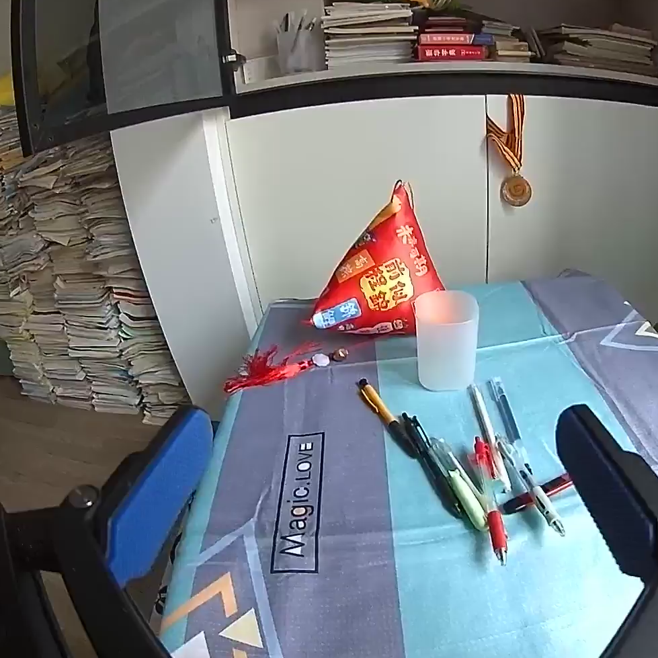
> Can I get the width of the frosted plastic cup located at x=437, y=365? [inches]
2.5 inches
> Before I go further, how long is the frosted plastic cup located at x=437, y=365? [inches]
4.4 inches
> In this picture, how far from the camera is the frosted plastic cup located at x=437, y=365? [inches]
17.4 inches
